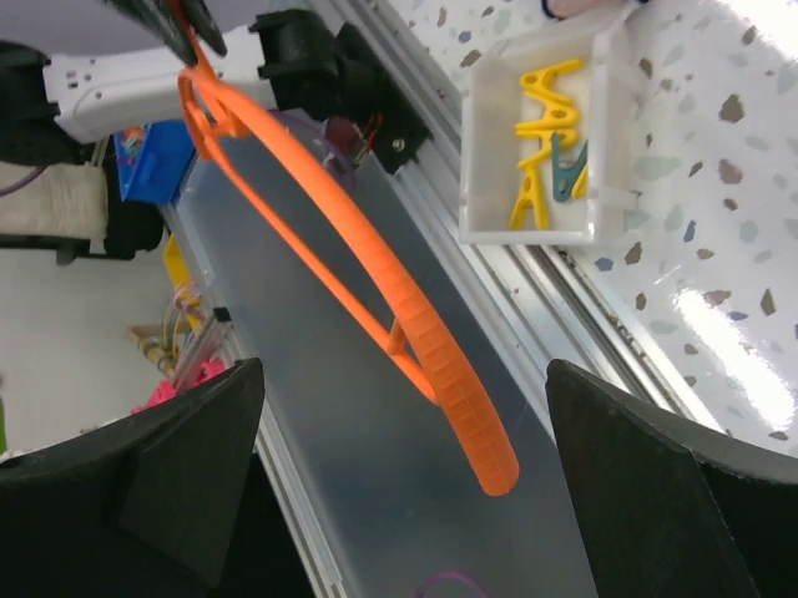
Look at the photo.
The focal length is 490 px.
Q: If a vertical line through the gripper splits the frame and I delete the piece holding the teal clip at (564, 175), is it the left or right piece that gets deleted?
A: right
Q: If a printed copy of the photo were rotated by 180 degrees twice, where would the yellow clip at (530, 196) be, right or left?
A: right
